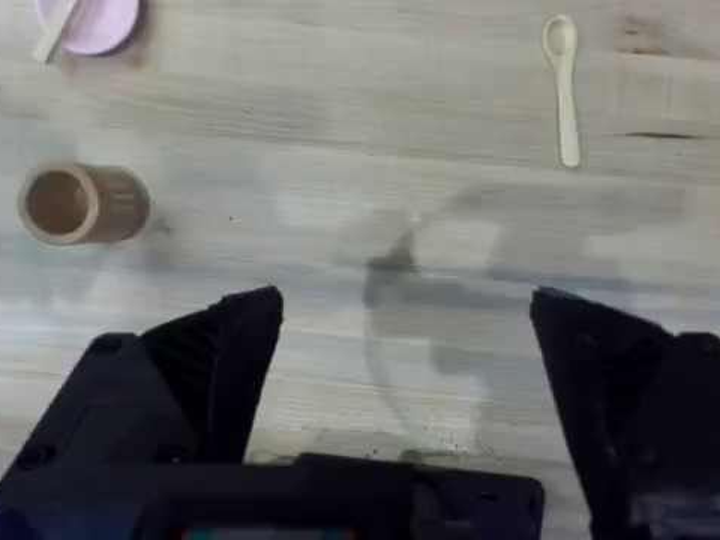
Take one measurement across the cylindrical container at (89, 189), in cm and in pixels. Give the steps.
True span ~ 5.4 cm
Opposite edges: (84, 164), (84, 242)
Apparent span = 242 - 164 = 78 px
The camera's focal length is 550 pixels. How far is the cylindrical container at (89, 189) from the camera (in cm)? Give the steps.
Distance = focal length * true span / apparent span = 550 * 5.4 / 78 = 38.1 cm
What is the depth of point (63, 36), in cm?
41.1
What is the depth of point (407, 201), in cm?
42.4
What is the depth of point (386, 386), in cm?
43.8
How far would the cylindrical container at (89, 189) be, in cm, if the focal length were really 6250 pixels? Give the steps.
Distance = focal length * true span / apparent span = 6250 * 5.4 / 78 = 432.7 cm
